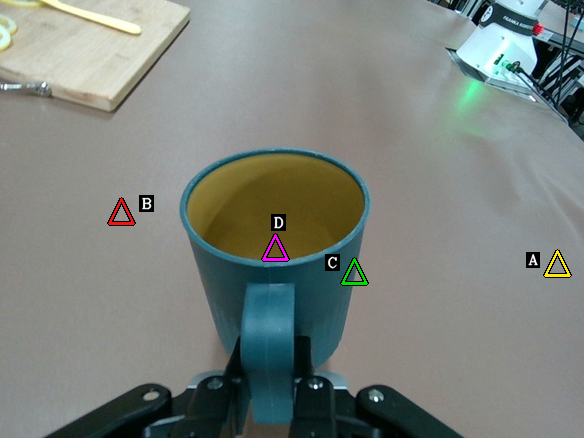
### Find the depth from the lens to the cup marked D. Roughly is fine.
About 22cm

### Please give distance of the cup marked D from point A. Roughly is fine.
About 42cm

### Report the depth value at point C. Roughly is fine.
About 16cm

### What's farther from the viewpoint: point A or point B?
Point A

